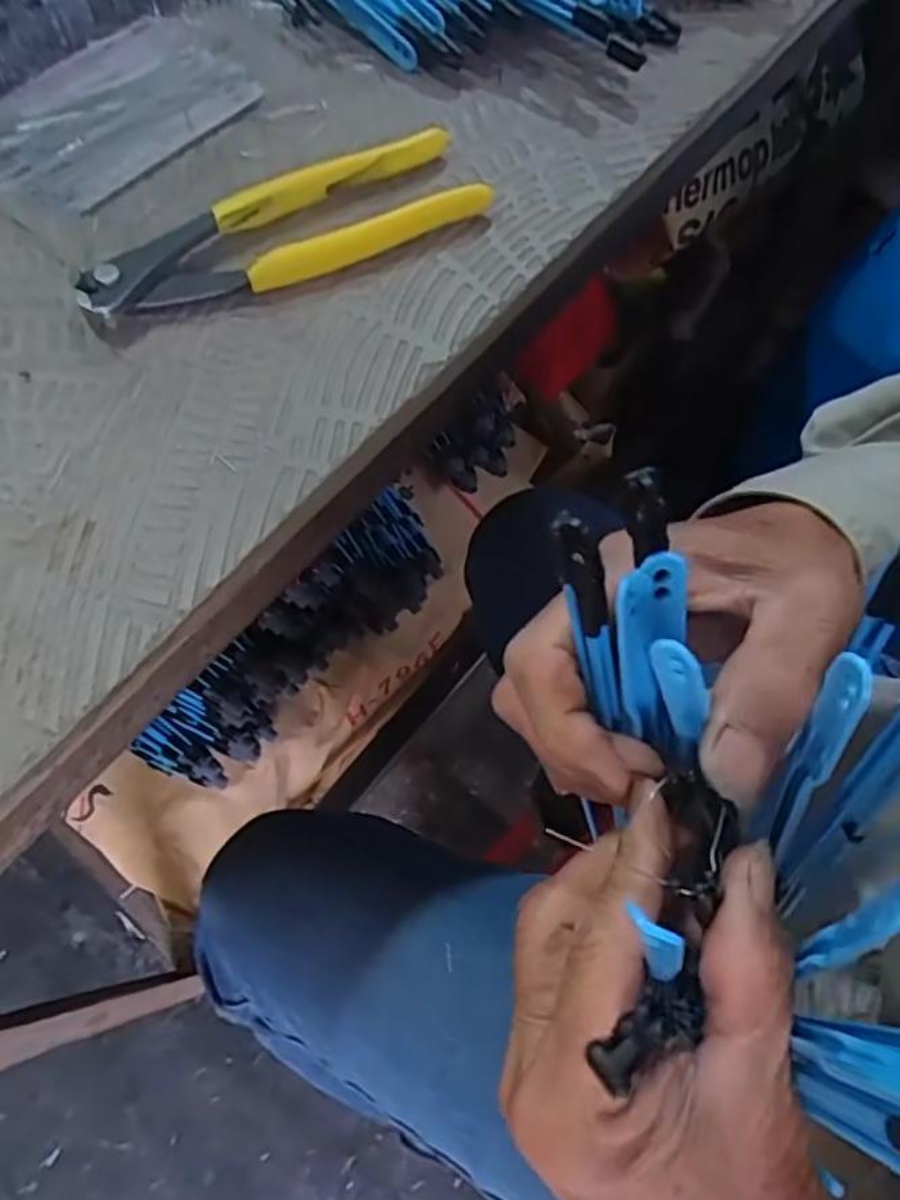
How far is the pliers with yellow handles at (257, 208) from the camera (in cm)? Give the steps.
Edge pixels: (92, 315), (485, 184)
Actual size ≈ 16.6 cm
Size in pixels = √((485 - 92)² + (315 - 184)²) = 414 px
Focal length ≈ 760 px
Distance from the camera = focal length · actual size / size in pixels = 760 · 16.6 / 414 = 30.5 cm
